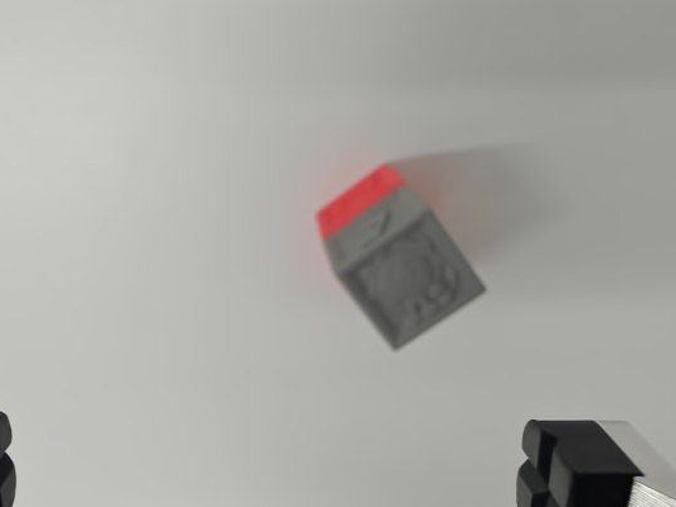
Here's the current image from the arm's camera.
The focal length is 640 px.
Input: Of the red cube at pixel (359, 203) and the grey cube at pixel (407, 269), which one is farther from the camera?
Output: The red cube, by depth.
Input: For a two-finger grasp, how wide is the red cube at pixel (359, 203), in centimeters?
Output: Probably around 5.3 centimeters.
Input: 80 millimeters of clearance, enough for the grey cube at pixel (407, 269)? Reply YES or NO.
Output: YES.
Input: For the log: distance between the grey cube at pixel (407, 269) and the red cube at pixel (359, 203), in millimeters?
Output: Around 69 millimeters.
